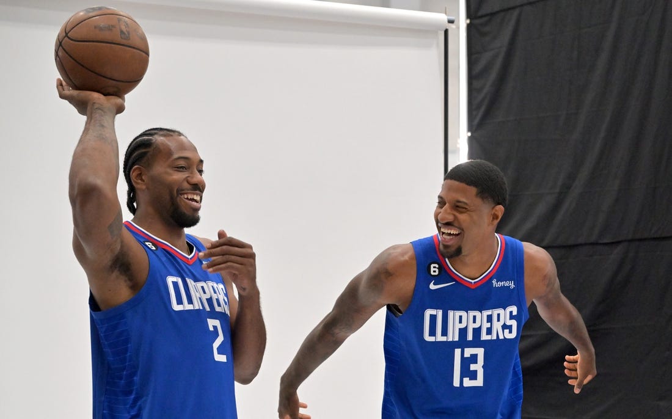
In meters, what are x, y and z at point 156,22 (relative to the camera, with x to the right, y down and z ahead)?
(-1.12, -1.16, 9.54)

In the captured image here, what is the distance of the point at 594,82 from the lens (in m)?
10.1

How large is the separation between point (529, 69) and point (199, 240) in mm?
5573

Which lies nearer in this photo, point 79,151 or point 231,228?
point 79,151

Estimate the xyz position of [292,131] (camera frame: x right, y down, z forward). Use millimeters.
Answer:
(-290, -521, 10148)

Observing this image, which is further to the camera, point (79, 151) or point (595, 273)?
point (595, 273)

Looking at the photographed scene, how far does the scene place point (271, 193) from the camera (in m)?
9.99

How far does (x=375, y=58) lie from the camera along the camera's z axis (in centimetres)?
1069

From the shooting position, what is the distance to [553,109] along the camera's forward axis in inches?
414

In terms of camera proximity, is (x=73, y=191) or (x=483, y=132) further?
(x=483, y=132)

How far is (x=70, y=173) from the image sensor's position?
420 cm

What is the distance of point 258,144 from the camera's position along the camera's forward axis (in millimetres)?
9953

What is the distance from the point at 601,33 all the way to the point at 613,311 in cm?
184

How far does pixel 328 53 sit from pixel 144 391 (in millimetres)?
6082

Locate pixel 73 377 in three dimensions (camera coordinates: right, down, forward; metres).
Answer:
(-1.52, 0.97, 8.83)

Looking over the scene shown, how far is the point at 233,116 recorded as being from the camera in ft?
32.2

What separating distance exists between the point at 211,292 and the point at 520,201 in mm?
5891

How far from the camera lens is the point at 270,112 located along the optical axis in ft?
32.9

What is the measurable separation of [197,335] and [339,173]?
5626 millimetres

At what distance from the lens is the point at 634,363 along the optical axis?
962 centimetres

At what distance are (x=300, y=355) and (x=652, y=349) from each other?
3.41m
